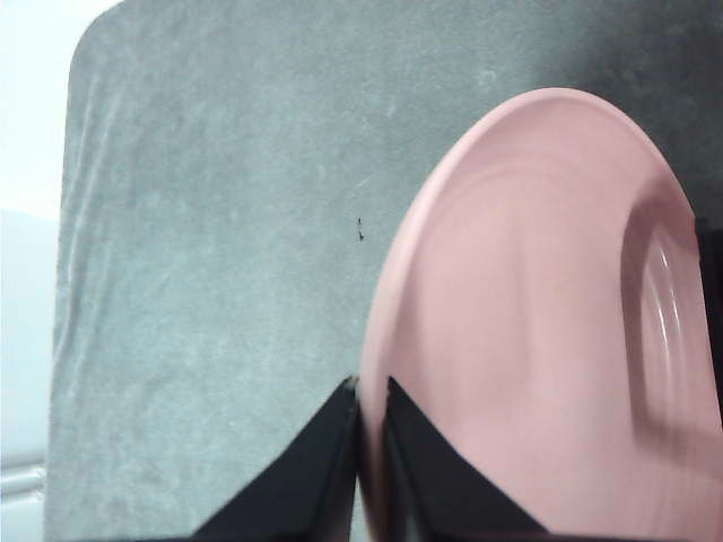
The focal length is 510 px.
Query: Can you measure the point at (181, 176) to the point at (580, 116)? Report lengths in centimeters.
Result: Roughly 36.6 centimeters.
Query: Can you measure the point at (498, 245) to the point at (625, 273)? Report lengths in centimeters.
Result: Roughly 8.1 centimeters.
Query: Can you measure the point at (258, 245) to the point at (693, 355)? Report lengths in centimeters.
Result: Roughly 29.2 centimeters.
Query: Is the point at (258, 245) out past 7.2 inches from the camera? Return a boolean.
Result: true
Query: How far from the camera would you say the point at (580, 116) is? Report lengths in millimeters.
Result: The point at (580, 116) sits about 181 millimeters away.
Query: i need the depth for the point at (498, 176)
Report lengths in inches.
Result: The point at (498, 176) sits about 6.6 inches away.
